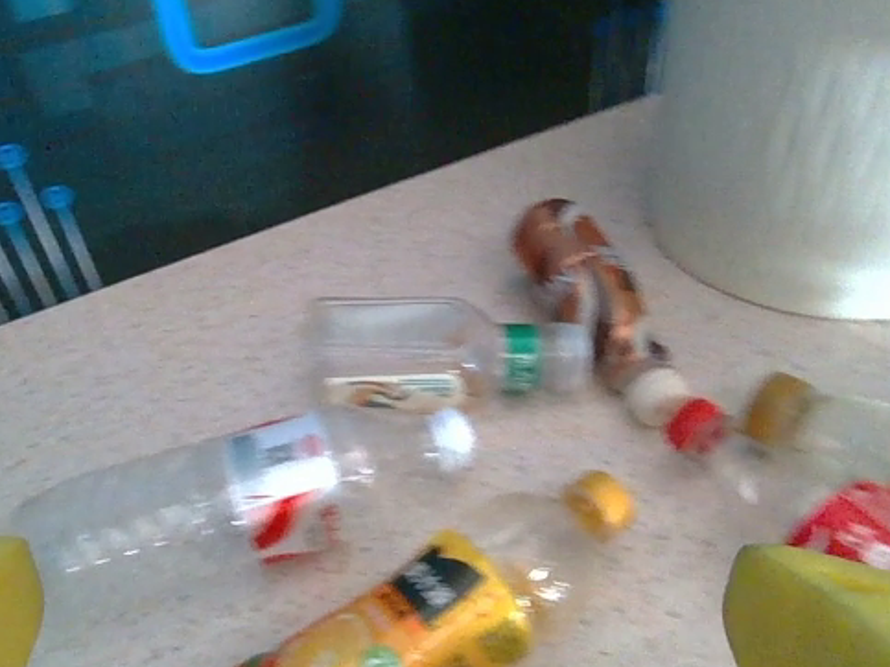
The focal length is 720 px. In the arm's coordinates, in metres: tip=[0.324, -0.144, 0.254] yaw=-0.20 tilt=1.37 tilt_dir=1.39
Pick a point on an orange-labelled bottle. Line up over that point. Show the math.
Orange-labelled bottle: at (373, 645)
Spot straight below the gripper: below the picture
Offset right in the picture ~ -0.019 m
Offset up in the picture ~ 0.084 m
Picture right, in the arm's axes = (cos(yaw), sin(yaw)) = (cos(-0.20), sin(-0.20)) = (0.980, -0.199)
Picture up, in the arm's axes = (-sin(yaw), cos(yaw)) = (0.199, 0.980)
Move = offset right * picture right + offset up * picture up = -0.019 * (0.980, -0.199) + 0.084 * (0.199, 0.980) = (-0.002, 0.086) m
Target = tip + move = (0.324, -0.144) + (-0.002, 0.086) = (0.322, -0.058) m
Length of the move = sqrt((-0.002)**2 + 0.086**2) = 0.086 m
Already lined up (within 0.02 m)? 0.086 >= 0.02, so no
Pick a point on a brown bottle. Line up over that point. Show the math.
Brown bottle: at (575, 271)
Spot straight below the gripper: below the picture
Offset right in the picture ~ 0.104 m
Offset up in the picture ~ 0.315 m
Picture right, in the arm's axes = (cos(yaw), sin(yaw)) = (cos(-0.20), sin(-0.20)) = (0.980, -0.199)
Picture up, in the arm's axes = (-sin(yaw), cos(yaw)) = (0.199, 0.980)
Move = offset right * picture right + offset up * picture up = 0.104 * (0.980, -0.199) + 0.315 * (0.199, 0.980) = (0.165, 0.288) m
Target = tip + move = (0.324, -0.144) + (0.165, 0.288) = (0.489, 0.144) m
Length of the move = sqrt(0.165**2 + 0.288**2) = 0.332 m
Already lined up (within 0.02 m)? 0.332 >= 0.02, so no
